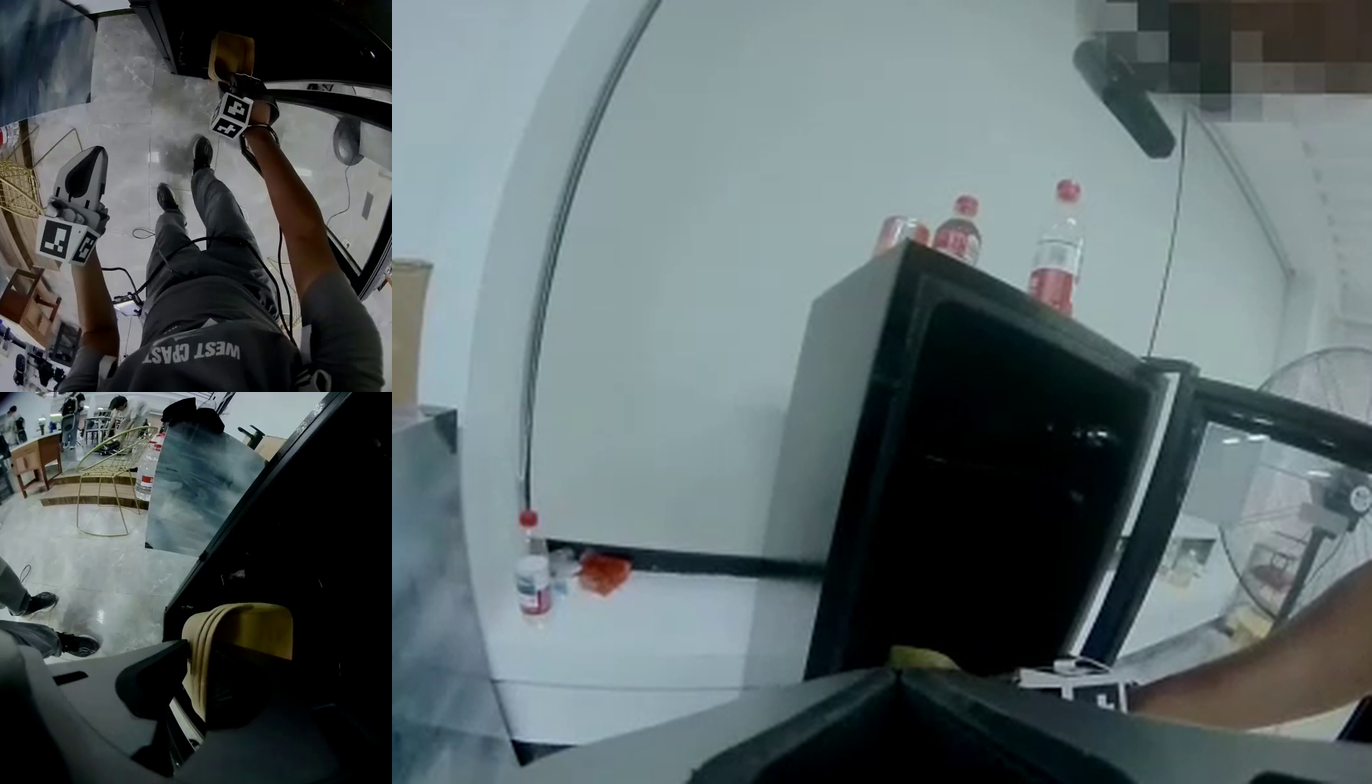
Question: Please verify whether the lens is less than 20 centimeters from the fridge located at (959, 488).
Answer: nope

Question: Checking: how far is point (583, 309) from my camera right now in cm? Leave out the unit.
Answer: 66.6

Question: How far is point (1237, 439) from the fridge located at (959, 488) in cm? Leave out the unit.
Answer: 31.4

